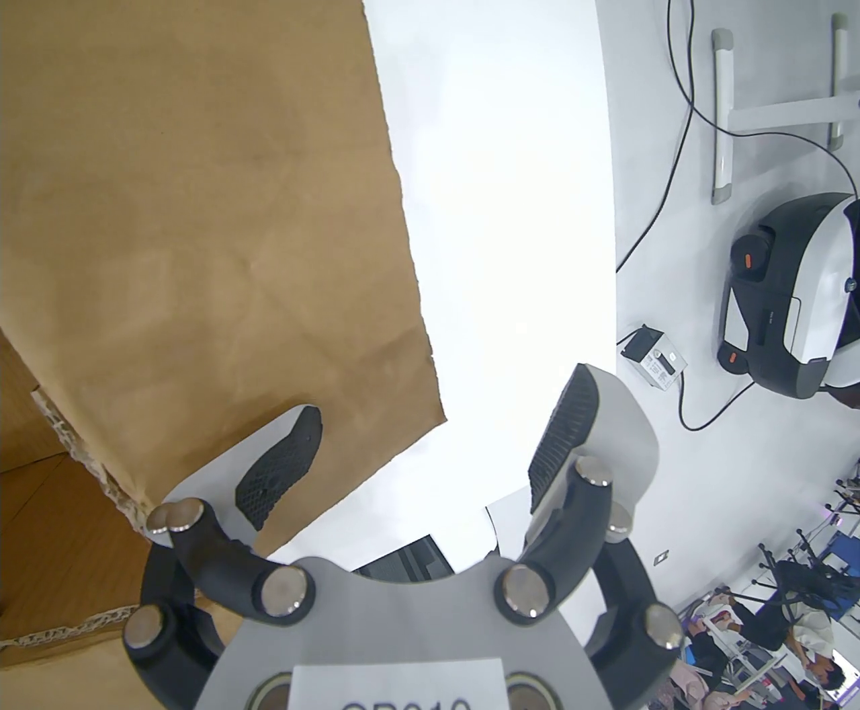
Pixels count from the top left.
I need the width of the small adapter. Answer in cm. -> 14.7cm wide.
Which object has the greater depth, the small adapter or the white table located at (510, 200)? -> That would be the small adapter.
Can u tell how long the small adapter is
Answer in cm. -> It's 21.8cm long.
